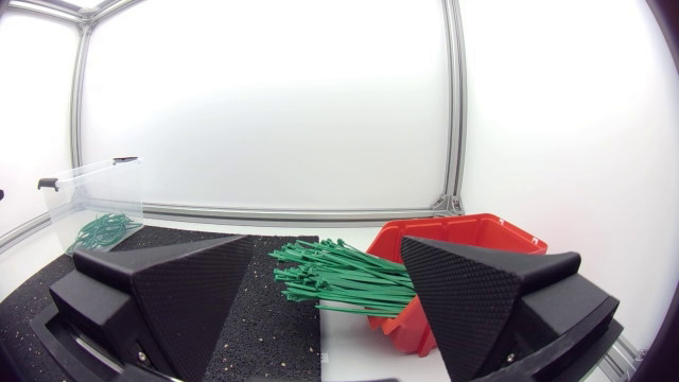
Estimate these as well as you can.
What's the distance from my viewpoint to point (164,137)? Point (164,137) appears at a camera distance of 58.2 centimetres.
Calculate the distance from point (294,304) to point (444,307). The segment joining point (294,304) and point (444,307) has a length of 28.5 centimetres.
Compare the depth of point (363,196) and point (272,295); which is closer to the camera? Of point (363,196) and point (272,295), the camera is closer to point (272,295).
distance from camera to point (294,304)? From where the picture was taken, point (294,304) is about 30.3 centimetres away.
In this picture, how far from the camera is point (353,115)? Measured from the camera, point (353,115) is 59.7 centimetres away.
